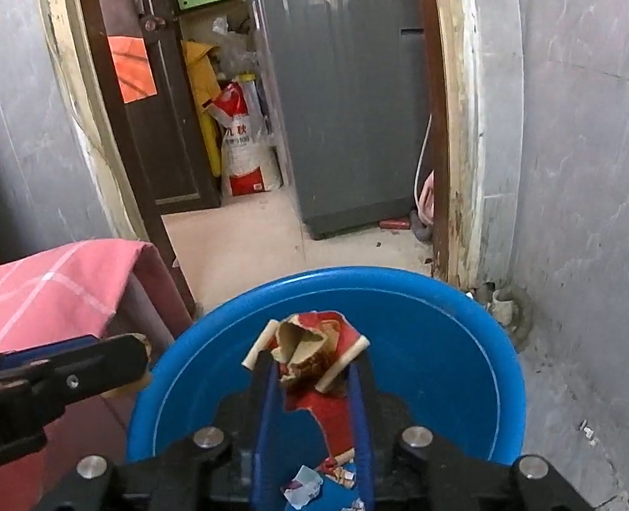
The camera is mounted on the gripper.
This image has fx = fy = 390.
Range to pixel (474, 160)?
roughly 27.7 inches
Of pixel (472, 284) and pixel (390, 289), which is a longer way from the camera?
pixel (472, 284)
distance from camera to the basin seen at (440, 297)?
roughly 11.1 inches
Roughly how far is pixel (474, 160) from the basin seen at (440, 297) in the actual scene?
roughly 20.7 inches
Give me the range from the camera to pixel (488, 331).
roughly 9.3 inches
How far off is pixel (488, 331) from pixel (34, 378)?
roughly 9.9 inches
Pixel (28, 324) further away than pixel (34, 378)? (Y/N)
Y
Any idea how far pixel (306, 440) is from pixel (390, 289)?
roughly 9.0 inches
